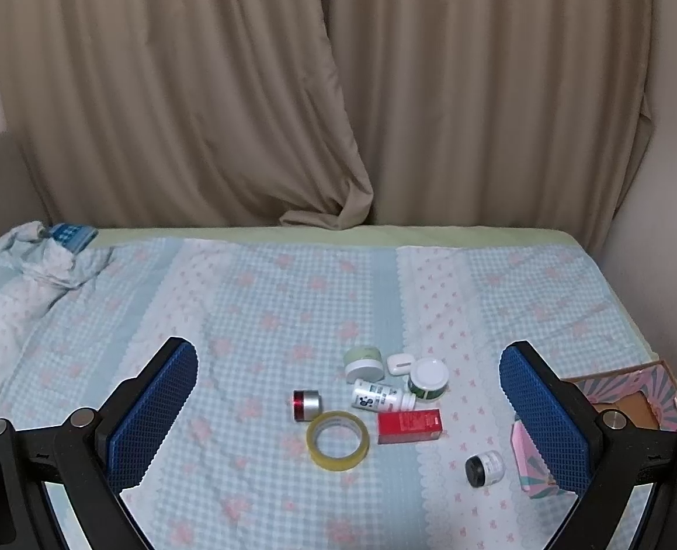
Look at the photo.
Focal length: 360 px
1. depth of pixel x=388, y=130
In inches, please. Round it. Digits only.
35
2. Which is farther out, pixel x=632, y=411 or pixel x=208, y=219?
pixel x=208, y=219
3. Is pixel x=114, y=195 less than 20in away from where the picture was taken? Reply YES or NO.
NO.
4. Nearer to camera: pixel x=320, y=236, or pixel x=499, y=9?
pixel x=499, y=9
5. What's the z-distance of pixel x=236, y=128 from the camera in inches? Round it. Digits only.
35
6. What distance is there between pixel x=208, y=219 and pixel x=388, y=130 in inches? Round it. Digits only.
24
